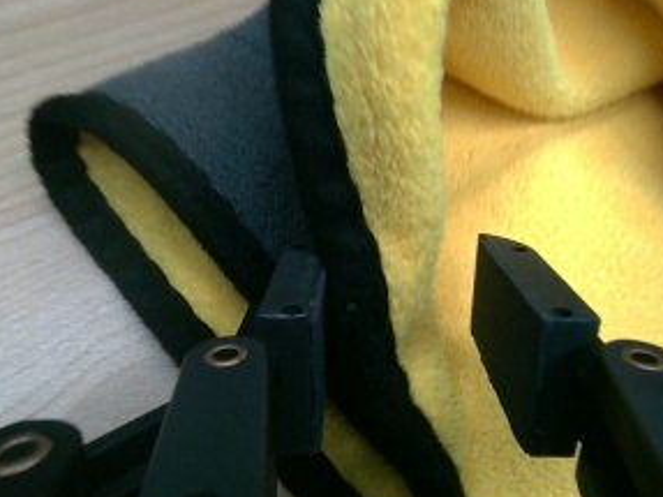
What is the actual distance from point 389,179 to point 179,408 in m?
0.048

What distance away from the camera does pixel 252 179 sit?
11.5cm

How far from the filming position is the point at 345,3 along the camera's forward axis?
0.271ft

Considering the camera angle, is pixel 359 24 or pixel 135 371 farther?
pixel 135 371

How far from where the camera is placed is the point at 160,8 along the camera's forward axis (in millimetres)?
162

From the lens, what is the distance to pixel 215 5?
0.166 meters

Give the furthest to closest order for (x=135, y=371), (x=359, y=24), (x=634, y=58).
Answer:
(x=634, y=58) → (x=135, y=371) → (x=359, y=24)

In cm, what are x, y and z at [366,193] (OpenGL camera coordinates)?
(0.6, 0.9, -8.5)

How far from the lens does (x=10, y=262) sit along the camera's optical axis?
118 millimetres

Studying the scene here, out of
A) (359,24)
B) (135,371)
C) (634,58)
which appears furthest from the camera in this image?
(634,58)

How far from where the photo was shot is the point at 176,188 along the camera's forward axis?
0.111m

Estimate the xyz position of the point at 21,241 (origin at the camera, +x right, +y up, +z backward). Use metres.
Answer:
(-0.072, 0.002, -0.121)

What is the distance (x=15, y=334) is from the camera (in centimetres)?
11.1

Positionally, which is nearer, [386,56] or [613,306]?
[386,56]

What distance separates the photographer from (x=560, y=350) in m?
0.068

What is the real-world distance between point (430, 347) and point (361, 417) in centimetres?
1.8

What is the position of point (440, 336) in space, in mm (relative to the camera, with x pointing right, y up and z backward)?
(22, -18, -100)

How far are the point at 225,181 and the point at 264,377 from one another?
0.062 meters

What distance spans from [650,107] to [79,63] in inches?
7.07

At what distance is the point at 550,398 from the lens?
7.0cm

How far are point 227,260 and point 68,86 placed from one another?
86 mm

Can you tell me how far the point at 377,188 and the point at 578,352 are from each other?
0.130 ft

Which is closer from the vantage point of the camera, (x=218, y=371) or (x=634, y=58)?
(x=218, y=371)
